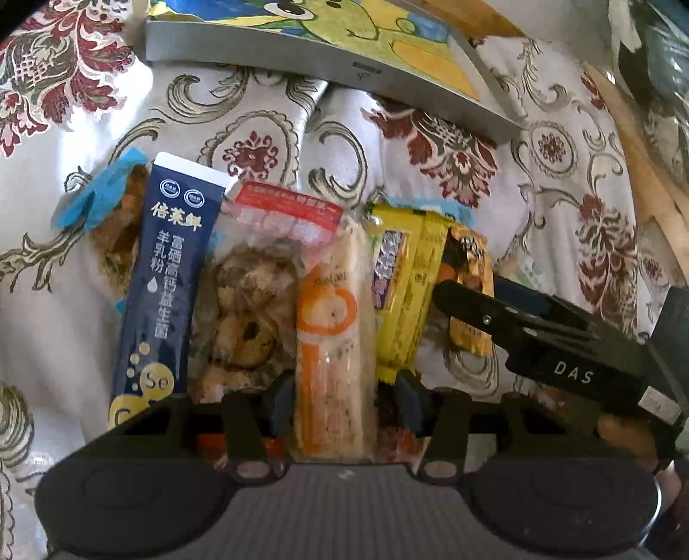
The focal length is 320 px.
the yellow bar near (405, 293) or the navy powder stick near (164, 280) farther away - The yellow bar
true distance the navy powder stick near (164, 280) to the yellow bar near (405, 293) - 128 mm
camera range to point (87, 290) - 122 mm
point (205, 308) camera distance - 140 mm
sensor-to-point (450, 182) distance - 242 mm
